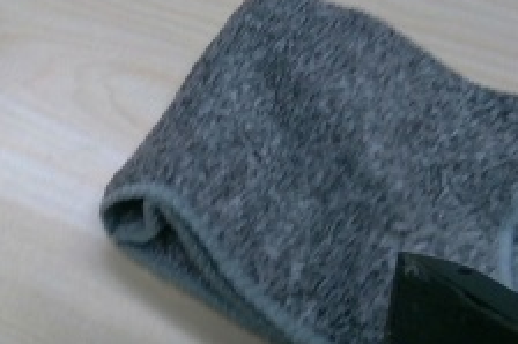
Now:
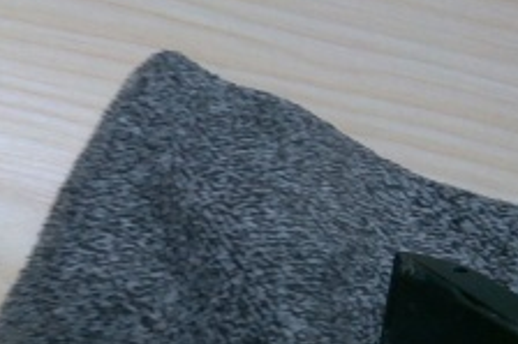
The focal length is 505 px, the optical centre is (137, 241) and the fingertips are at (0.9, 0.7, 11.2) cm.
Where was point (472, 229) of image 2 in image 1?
[515, 119]
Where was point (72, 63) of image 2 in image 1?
out of view
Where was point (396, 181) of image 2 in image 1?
[457, 85]
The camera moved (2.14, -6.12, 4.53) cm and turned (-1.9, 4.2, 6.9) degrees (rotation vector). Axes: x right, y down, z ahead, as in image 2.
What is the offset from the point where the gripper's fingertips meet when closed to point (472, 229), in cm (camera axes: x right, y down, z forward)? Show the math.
Same point in image 1: (515, 119)
Lens distortion: small
Without the rotation = (515, 119) rotated by (1.9, -4.2, -6.9) degrees = (446, 67)
Parallax in y = 67 − 229 = -162 px
Pixels from centre = 67 − 241 = -174 px
Depth = (focal length × move down − pixels from centre × move ahead) ÷ parallax = (505 × (-6.12) − (-174) × 4.53) ÷ (-162) = (-3090.6 − (-788.22)) ÷ (-162) = -2302.38 ÷ (-162) = 14.2 cm
Right of the camera = (x − centre x) × depth ÷ focal length = (472 − 137) × 14.2 ÷ 505 = 9.4 cm
Down from the camera = (y − centre y) × depth ÷ focal length = (229 − 241) × 14.2 ÷ 505 = -0.3 cm
Offset = (right, down, depth) − fingertips = (9.4, -0.3, 14.2) − (0.9, 0.7, 11.2) = (8.5, -1.0, 3.0) cm
Would the fingertips close on that exact spot? no
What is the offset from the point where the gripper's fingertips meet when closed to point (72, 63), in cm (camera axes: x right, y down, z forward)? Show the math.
Same point in image 1: out of view, so can't triangulate
Depth ≈ 18.9 cm
Right of the camera = (x − centre x) × depth ÷ focal length = (72 − 137) × 18.9 ÷ 505 = -2.4 cm
Down from the camera = (y − centre y) × depth ÷ focal length = (63 − 241) × 18.9 ÷ 505 = -6.7 cm
Offset = (right, down, depth) − fingertips = (-2.4, -6.7, 18.9) − (0.9, 0.7, 11.2) = (-3.3, -7.4, 7.7) cm
Would the fingertips close on that exact spot? no
